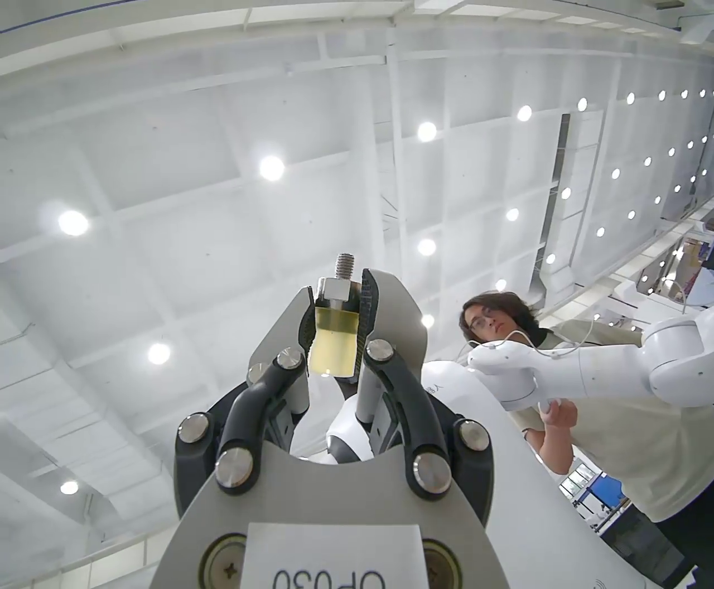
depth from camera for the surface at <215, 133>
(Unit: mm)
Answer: Looks like 2305 mm.
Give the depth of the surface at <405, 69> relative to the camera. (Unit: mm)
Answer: Somewhere near 2634 mm.
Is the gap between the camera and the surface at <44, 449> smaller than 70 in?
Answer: no
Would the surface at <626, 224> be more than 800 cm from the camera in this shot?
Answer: no
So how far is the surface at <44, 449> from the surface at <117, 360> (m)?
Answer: Just about 1.202 m.
